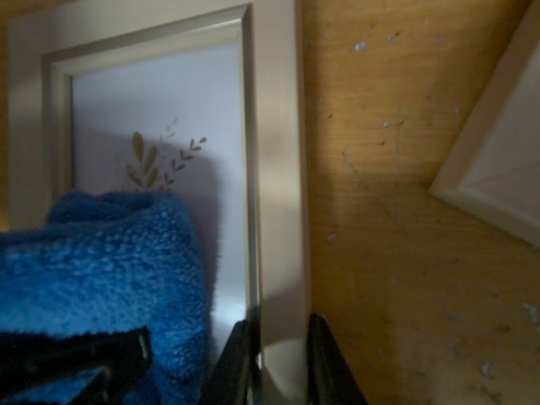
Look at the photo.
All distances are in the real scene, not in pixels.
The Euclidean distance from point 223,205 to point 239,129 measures 3.1 cm.
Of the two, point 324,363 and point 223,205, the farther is point 223,205.
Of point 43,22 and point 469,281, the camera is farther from point 43,22.
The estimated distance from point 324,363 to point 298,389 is 2.0 cm.
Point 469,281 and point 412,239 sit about 2.3 cm from each other.
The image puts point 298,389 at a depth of 8.1 cm.
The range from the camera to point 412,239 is 8.9 cm.
